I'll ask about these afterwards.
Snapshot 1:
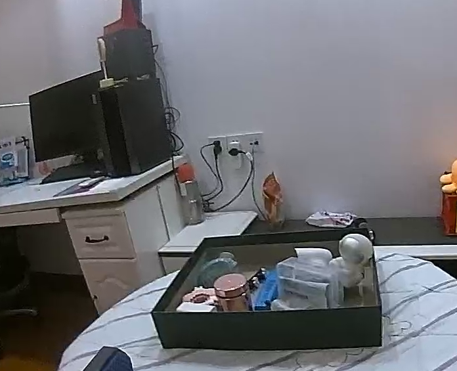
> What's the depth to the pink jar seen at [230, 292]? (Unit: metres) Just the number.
0.50
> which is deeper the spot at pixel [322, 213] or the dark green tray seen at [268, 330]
spot at pixel [322, 213]
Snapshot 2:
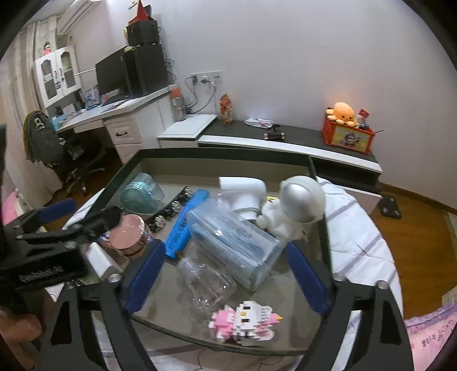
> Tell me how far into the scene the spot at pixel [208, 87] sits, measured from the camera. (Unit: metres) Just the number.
1.11
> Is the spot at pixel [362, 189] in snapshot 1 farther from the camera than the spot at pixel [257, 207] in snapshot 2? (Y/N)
Y
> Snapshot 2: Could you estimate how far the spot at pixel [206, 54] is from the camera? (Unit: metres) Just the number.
0.92
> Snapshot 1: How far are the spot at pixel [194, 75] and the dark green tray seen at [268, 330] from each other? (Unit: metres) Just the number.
1.46
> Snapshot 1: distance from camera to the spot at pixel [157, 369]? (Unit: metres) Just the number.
0.44
